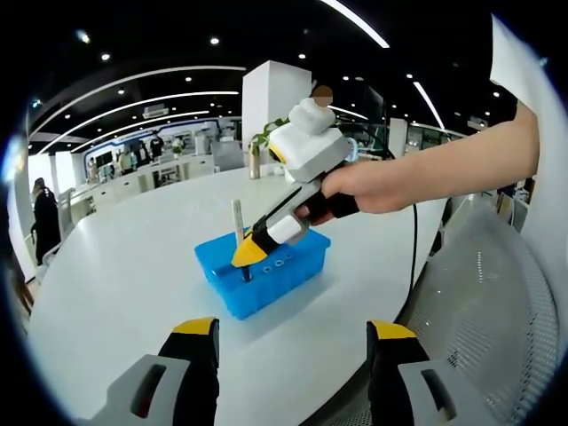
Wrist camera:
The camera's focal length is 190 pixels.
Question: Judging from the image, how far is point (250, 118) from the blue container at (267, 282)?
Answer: 3.17 metres.

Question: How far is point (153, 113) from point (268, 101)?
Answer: 3.34 metres.

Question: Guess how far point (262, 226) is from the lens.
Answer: 0.19 metres.

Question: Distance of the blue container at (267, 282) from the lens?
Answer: 0.20 metres.

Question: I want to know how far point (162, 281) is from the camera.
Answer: 0.25 metres.

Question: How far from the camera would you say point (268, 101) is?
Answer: 2.24 metres.

